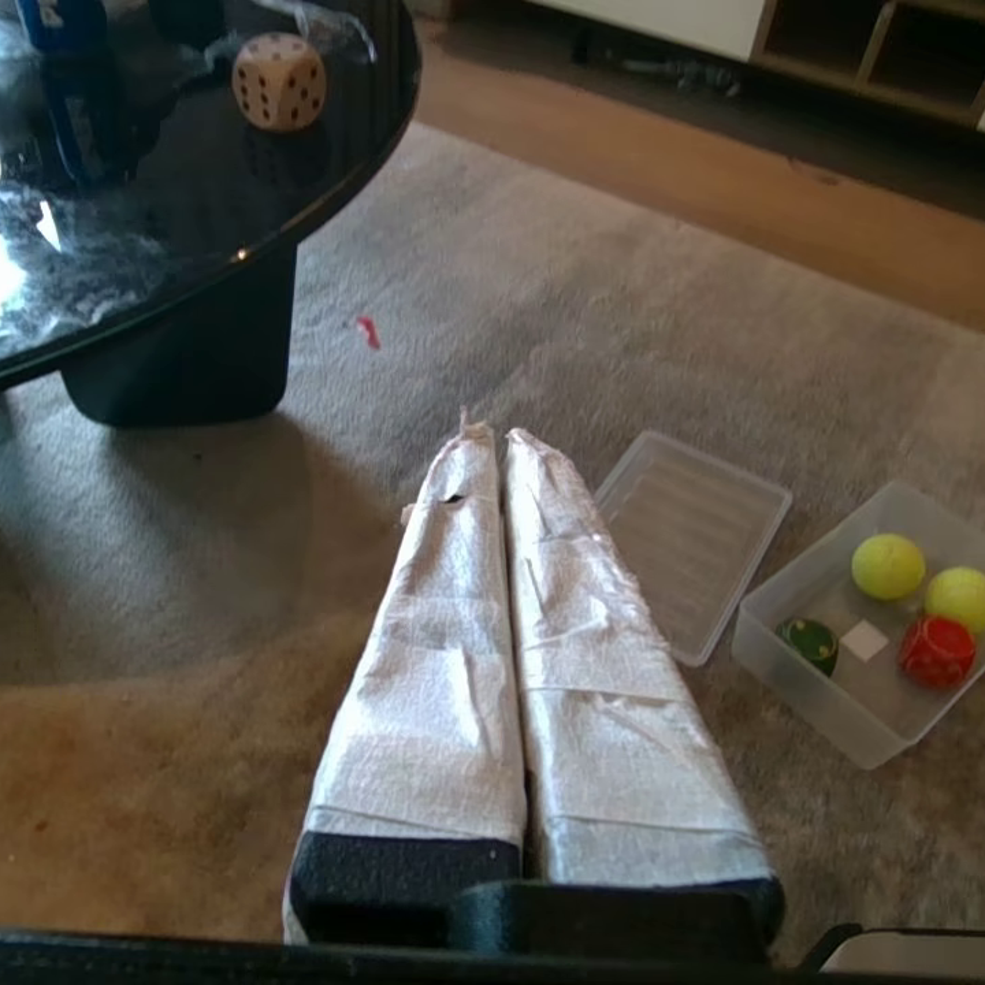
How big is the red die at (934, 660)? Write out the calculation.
True size: about 6.3 cm
Edge pixels: (926, 684), (949, 620)
Size in the image = sqrt((949 - 926)^2 + (684 - 620)^2) = 68 px
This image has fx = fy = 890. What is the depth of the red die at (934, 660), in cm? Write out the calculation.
Depth = focal length * true size / size in the image = 890 * 6.3 / 68 = 82.5 cm
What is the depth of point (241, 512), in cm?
96.9
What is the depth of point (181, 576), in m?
0.912
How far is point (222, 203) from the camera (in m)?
0.581
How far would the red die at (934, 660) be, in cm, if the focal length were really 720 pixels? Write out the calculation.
Depth = focal length * true size / size in the image = 720 * 6.3 / 68 = 66.7 cm
